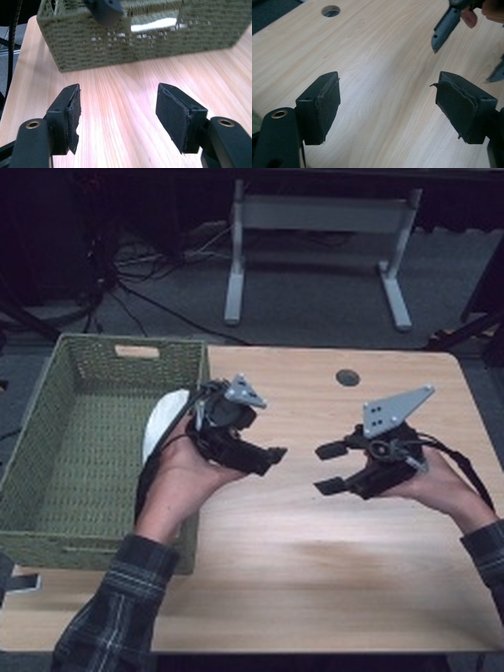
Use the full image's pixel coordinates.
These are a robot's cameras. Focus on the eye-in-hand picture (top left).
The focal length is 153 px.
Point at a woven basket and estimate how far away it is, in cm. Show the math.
Position in the image: (139, 38)
Opposite edges: (43, 36), (241, 36)
Apparent size = 241 - 43 = 198 px
Physical size ≈ 38.9 cm
Depth = focal length · physical size / apparent size = 153 · 38.9 / 198 = 30.1 cm
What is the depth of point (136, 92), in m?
0.28
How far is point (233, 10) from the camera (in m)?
0.27
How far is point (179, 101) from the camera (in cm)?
7.6
